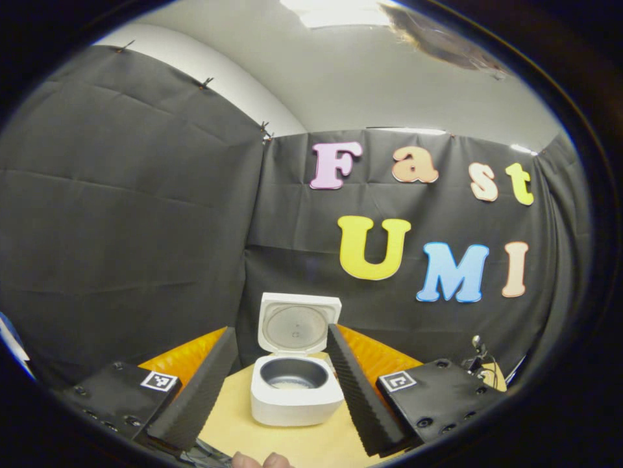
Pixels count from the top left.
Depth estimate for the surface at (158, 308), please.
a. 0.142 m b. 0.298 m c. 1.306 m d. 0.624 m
d
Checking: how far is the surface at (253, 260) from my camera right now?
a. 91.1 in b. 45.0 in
b
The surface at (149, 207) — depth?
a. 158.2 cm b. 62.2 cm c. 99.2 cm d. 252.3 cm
b
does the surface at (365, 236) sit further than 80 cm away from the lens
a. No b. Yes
b
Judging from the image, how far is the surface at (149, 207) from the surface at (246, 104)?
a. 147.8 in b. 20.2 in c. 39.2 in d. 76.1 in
d
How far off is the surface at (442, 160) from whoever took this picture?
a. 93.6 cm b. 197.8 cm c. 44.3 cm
a
